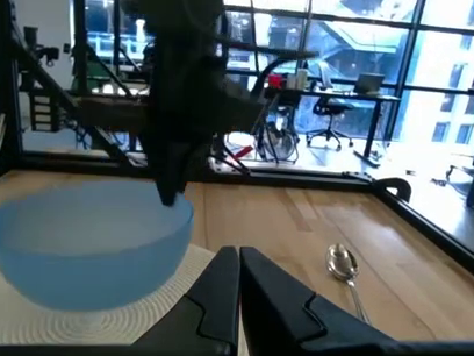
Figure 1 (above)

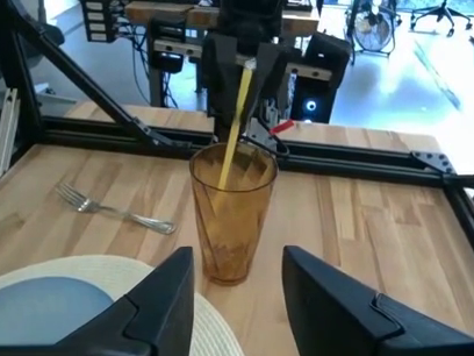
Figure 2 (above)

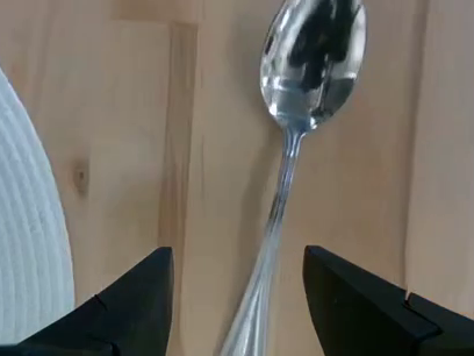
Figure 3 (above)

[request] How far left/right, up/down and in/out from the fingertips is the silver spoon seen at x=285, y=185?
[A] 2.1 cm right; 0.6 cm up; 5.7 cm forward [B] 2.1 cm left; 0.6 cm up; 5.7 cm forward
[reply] A
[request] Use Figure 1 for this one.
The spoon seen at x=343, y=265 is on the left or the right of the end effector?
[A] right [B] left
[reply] A
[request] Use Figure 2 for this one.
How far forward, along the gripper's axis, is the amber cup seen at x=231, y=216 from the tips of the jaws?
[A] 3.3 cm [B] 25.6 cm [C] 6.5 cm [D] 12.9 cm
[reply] B
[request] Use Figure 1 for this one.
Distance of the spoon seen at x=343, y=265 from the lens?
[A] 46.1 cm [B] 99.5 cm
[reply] A
